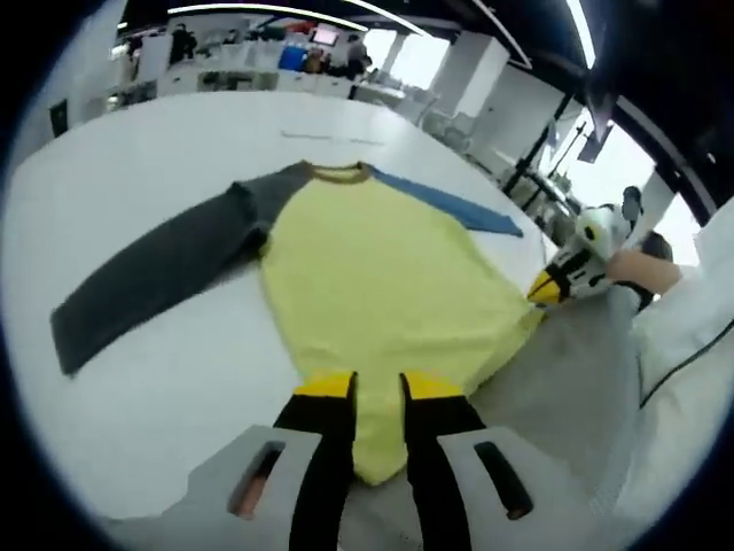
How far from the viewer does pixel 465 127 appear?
3304 mm

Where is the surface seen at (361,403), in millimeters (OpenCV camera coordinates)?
(-12, 108, 174)

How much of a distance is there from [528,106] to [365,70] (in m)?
3.206

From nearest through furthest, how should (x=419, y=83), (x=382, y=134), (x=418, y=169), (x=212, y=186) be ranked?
(x=212, y=186)
(x=418, y=169)
(x=382, y=134)
(x=419, y=83)

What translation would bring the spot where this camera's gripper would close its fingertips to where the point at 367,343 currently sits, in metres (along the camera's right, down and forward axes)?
(-0.006, 0.018, 0.091)

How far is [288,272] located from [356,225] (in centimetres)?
12.7

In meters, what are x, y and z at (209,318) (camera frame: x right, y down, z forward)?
(-0.145, 0.043, 0.172)

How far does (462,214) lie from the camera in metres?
0.492

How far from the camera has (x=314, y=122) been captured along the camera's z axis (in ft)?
1.931

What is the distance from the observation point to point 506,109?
3.673m

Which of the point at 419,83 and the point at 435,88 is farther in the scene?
the point at 419,83

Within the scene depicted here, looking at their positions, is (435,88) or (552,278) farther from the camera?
(435,88)

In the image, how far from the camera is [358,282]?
0.261 meters

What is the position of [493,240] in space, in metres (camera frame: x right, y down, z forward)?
(0.246, -0.060, 0.470)

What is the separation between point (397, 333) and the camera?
0.235 metres

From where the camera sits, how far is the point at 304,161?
385mm

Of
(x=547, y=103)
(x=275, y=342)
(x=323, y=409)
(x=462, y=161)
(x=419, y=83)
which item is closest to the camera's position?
(x=323, y=409)

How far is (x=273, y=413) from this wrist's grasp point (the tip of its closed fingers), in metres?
0.096

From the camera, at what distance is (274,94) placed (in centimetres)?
72.9

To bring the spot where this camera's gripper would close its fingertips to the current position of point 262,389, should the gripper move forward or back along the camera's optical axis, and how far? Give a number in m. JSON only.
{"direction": "forward", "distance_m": 0.030}

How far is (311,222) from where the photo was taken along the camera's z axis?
0.973 feet

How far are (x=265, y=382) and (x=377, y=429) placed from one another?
0.095 meters

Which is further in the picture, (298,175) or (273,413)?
(298,175)

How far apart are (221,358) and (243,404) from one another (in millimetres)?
41

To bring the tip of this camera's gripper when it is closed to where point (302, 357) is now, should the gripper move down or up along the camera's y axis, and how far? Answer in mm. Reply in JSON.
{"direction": "down", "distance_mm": 22}

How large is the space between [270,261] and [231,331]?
85mm

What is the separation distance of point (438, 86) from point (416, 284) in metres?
4.802
